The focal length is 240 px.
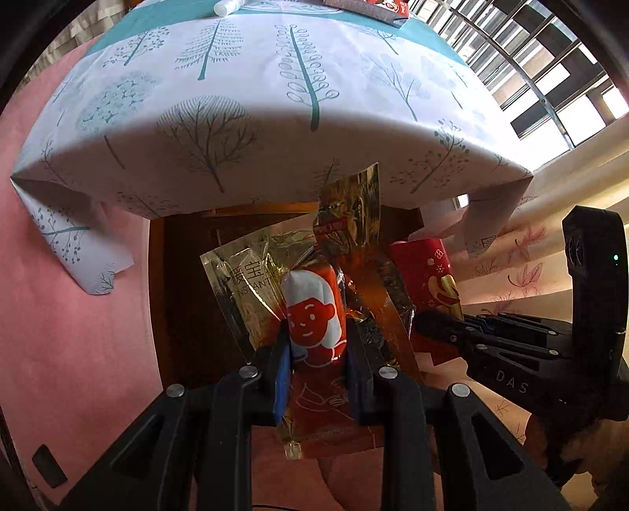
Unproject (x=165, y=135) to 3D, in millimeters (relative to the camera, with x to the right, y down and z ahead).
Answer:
(-108, -95, 133)

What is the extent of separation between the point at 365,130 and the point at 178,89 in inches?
5.96

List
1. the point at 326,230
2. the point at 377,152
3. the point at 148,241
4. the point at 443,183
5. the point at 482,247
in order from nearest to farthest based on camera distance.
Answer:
the point at 326,230 < the point at 377,152 < the point at 443,183 < the point at 482,247 < the point at 148,241

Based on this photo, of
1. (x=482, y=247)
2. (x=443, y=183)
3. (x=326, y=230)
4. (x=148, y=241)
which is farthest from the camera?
(x=148, y=241)

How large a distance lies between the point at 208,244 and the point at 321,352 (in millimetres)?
746

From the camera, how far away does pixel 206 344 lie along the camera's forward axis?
2.257ft

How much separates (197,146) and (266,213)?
519 mm

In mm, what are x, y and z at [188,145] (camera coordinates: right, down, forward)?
(-95, -92, 149)

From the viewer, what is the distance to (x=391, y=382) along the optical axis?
0.068 metres

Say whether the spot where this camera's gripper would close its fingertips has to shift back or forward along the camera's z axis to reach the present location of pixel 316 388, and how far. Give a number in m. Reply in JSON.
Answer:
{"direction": "back", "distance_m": 0.037}

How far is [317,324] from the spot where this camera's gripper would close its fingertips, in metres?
0.044

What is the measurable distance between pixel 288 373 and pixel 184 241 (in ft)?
2.545

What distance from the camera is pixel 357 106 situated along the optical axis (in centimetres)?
15.4

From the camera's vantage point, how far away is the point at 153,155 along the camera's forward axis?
0.147 meters

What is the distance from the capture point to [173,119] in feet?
0.413

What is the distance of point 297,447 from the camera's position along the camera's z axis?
0.094 metres

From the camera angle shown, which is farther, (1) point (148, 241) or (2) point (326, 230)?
(1) point (148, 241)

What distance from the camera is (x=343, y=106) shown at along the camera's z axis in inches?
5.93

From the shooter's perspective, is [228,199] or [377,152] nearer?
[377,152]

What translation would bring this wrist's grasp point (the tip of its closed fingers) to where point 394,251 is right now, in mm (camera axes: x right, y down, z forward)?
(60, -46, 42)

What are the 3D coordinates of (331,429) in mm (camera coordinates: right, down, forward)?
(8, 75, 93)

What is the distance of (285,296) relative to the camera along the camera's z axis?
0.091 metres

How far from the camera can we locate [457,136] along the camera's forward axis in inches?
6.98

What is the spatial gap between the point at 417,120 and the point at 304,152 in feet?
0.337

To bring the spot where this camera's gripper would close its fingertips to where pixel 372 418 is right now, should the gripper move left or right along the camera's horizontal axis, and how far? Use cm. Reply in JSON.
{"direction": "right", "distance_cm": 1.8}

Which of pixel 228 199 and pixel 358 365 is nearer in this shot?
pixel 358 365

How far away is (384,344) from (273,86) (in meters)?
0.189
